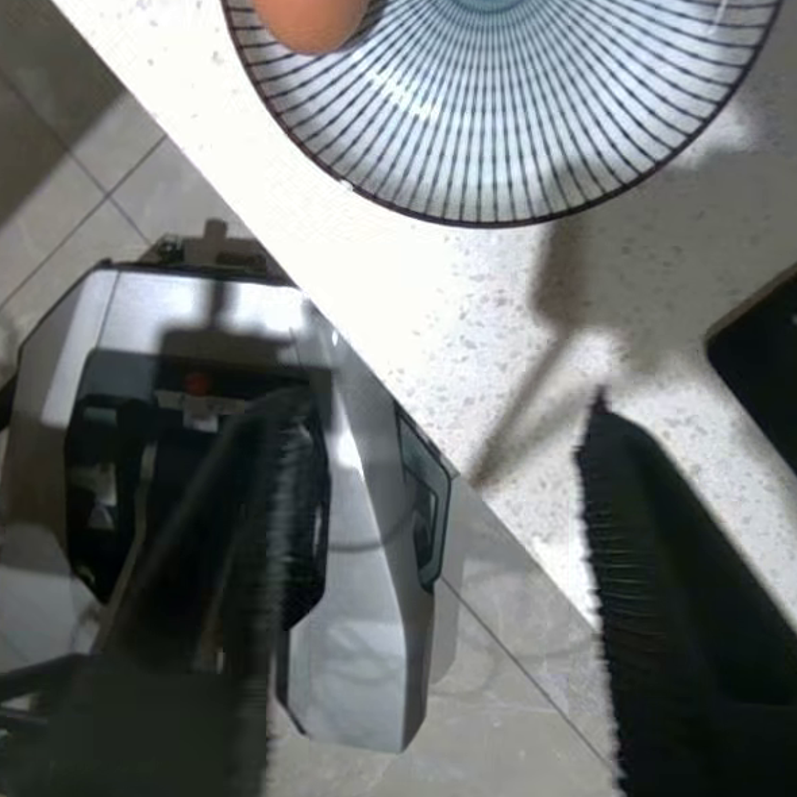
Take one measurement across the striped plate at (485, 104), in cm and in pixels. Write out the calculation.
True size ≈ 14.8 cm
Edge pixels: (266, 104), (723, 104)
Apparent size = 723 - 266 = 457 px
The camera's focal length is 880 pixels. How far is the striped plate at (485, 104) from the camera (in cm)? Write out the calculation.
Distance = focal length × true size / apparent size = 880 × 14.8 / 457 = 28.5 cm
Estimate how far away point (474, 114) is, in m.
0.303
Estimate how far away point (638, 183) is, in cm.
28.4
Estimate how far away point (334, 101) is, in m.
0.304
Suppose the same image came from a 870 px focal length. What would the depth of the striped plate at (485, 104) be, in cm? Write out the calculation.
Distance = focal length × true size / apparent size = 870 × 14.8 / 457 = 28.2 cm
